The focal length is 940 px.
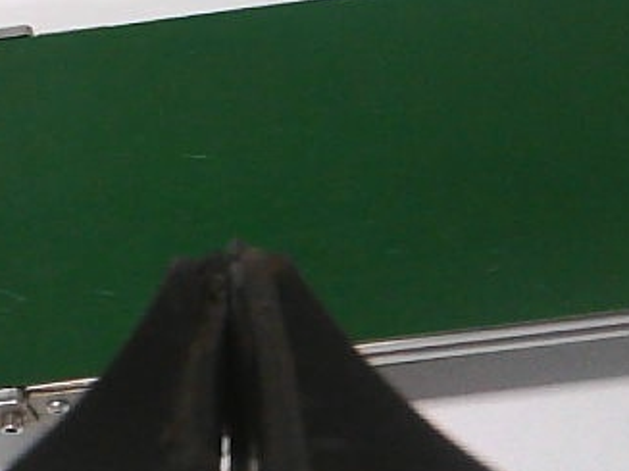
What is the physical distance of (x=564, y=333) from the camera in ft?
1.089

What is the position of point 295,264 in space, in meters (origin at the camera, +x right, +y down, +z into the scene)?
(-0.007, 0.010, 0.335)

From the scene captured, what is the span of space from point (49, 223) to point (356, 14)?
0.150 m

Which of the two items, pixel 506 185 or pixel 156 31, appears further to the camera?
pixel 156 31

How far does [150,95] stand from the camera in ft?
1.204

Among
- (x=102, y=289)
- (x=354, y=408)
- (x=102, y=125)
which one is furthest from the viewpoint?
(x=102, y=125)

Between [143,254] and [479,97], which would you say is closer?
[143,254]

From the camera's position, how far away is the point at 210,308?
4.04 inches

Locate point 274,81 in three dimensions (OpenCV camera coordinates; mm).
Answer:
(-16, -60, 369)

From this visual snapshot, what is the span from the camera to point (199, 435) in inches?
3.17

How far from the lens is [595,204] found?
0.344 metres

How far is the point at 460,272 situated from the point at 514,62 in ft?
0.303

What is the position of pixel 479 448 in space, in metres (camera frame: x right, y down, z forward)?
(0.061, 0.079, 0.379)

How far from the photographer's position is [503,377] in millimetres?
391

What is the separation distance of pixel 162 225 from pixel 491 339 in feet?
0.392

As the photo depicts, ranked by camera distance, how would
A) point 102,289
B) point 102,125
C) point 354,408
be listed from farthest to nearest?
point 102,125 > point 102,289 > point 354,408

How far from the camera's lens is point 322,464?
75 millimetres

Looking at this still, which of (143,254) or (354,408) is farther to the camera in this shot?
(143,254)

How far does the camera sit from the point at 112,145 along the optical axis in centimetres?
35.7

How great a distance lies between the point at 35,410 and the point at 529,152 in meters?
0.197

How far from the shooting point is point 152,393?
0.085 metres
